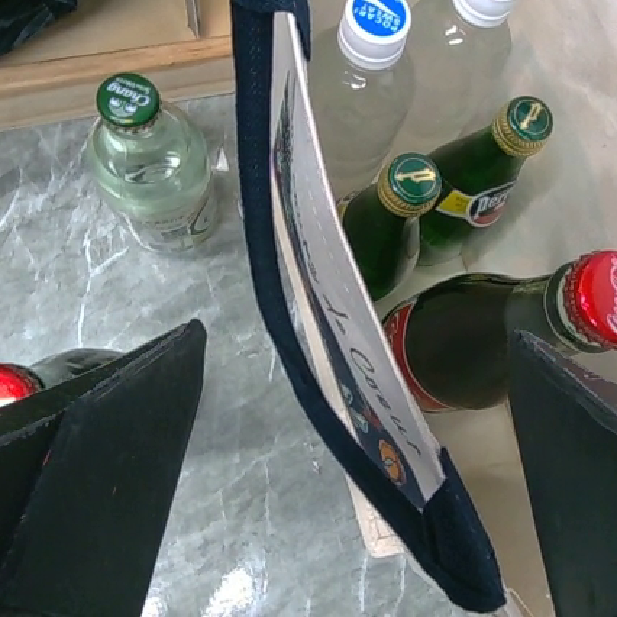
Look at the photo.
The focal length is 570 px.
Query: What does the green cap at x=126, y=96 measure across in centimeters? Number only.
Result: 2.7
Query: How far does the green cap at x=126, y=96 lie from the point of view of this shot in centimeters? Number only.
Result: 25.4
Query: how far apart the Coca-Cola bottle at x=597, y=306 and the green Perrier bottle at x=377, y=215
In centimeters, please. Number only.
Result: 14.9
